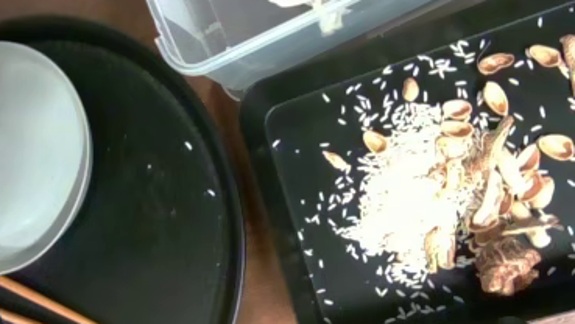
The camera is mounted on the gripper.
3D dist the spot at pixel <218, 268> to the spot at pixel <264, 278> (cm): 3
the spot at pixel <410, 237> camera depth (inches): 14
